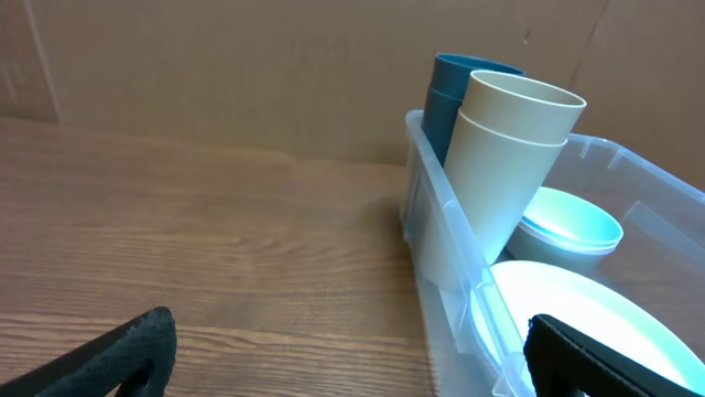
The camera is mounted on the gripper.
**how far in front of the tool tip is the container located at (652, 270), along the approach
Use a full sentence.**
Only counting the approach direction, the container located at (652, 270) is forward of the fingertip plane by 23.2 centimetres.

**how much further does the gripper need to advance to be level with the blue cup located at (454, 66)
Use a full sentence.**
The along-axis distance from the fingertips to the blue cup located at (454, 66) works out to 29.0 centimetres.

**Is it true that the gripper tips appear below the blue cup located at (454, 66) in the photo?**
Yes.

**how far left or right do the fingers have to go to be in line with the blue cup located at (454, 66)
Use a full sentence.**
Lining my fingers up with the blue cup located at (454, 66) takes a sideways move of 9.5 centimetres to the right.

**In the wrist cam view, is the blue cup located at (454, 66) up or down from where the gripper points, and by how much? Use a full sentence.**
From the hand camera's perspective, the blue cup located at (454, 66) is offset from the gripper centerline by 3.6 centimetres up.

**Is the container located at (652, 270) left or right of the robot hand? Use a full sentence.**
Relative to the end effector, the container located at (652, 270) falls on the right.

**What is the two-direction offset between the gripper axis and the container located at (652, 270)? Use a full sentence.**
The sideways and vertical offset from the gripper's axis to the container located at (652, 270) is 31.4 centimetres to the right and 15.9 centimetres down.

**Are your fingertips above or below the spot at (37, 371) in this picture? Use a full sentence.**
The fingertips appear above the spot at (37, 371) in the picture.

